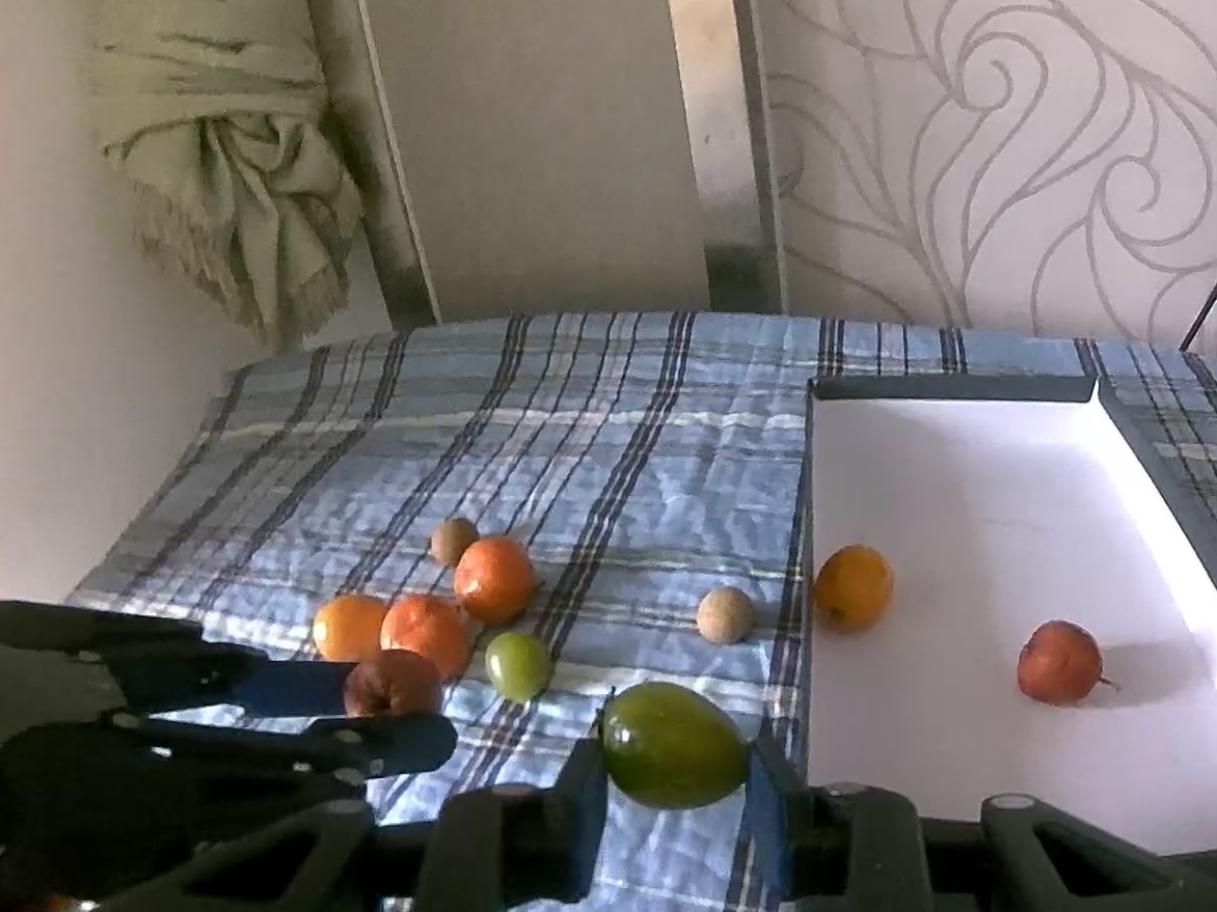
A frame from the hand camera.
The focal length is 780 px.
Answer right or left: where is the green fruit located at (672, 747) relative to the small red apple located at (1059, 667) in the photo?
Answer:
left
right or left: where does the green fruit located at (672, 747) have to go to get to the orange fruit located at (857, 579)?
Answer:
right
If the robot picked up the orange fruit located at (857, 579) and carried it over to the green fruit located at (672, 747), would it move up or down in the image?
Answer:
down
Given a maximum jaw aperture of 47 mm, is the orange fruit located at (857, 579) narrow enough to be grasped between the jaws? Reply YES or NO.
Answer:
YES
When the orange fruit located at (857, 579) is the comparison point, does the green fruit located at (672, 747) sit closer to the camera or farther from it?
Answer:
closer
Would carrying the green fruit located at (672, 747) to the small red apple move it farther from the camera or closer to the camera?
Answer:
farther
